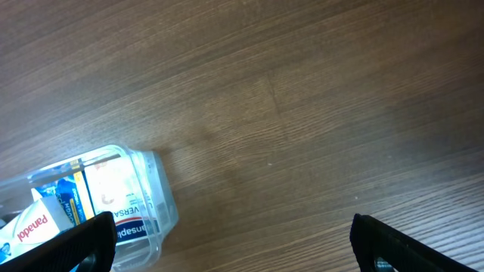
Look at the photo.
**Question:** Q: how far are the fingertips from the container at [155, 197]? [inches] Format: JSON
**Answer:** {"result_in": 10}

